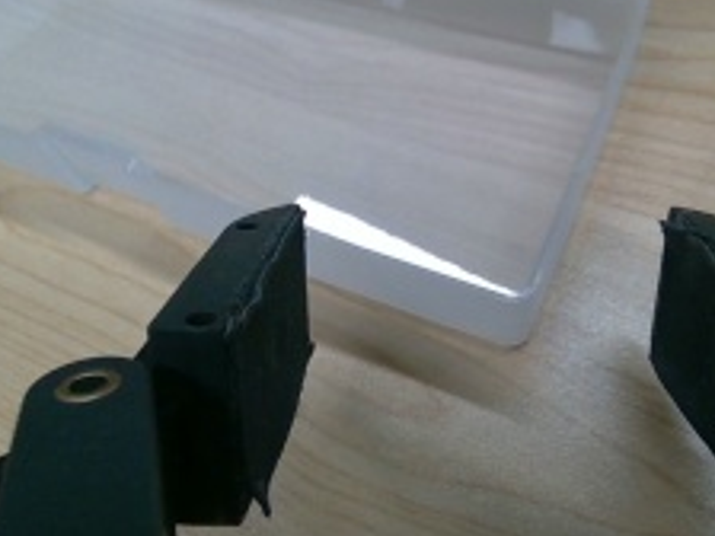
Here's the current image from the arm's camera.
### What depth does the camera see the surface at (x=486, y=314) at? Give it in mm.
120

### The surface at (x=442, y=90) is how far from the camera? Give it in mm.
146

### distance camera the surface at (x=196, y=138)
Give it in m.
0.15

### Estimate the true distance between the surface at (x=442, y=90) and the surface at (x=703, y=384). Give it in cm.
9

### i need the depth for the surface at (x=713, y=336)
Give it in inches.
3

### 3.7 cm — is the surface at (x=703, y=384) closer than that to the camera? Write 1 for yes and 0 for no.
0

